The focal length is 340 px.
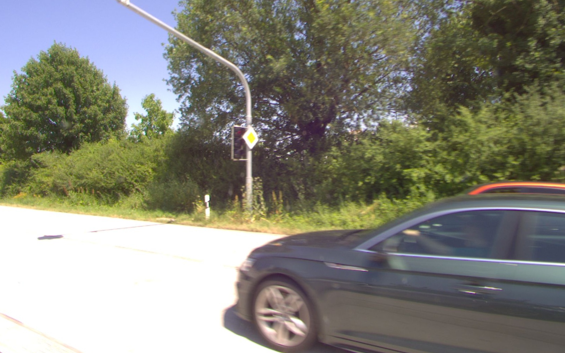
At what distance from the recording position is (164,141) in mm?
21903

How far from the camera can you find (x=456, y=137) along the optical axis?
11822mm

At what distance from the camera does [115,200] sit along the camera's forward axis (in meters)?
20.6

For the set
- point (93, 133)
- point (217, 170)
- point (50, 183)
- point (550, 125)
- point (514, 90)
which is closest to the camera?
point (550, 125)

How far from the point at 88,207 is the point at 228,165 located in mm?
7423

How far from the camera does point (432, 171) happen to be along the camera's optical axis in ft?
39.0

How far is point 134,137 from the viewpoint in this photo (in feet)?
83.8

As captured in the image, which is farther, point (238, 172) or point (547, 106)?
point (238, 172)

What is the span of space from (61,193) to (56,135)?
7411 millimetres

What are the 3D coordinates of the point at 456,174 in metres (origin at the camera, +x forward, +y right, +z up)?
(11.27, 5.68, 0.08)

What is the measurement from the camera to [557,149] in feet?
33.0

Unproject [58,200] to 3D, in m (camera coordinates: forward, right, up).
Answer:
(23.56, -15.57, -1.58)

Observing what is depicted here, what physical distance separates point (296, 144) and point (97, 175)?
12.7 meters

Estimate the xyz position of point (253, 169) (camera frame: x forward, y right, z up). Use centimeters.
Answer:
(1568, -133, 30)

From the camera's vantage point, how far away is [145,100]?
78.4 feet

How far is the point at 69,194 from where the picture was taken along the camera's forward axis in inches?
860

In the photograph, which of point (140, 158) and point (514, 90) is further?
point (140, 158)

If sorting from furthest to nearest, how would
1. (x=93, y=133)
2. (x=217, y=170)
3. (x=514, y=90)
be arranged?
(x=93, y=133) → (x=217, y=170) → (x=514, y=90)

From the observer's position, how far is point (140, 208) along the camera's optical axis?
16718mm

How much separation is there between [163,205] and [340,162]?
9513 millimetres

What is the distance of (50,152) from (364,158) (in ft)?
92.7

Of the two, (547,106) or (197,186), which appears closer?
(547,106)

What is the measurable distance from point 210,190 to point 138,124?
10.2m
